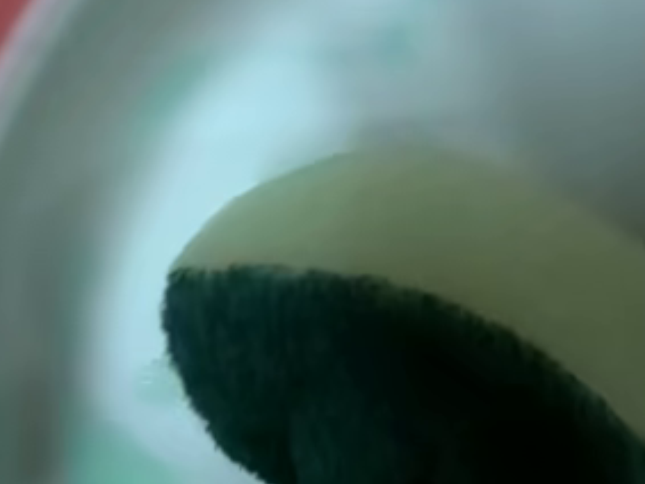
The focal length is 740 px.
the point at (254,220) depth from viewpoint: 9.6 centimetres
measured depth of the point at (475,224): 9.8 centimetres
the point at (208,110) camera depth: 9.2 centimetres
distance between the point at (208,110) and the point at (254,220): 1.5 centimetres
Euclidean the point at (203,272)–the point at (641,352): 6.4 centimetres
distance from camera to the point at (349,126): 9.6 centimetres
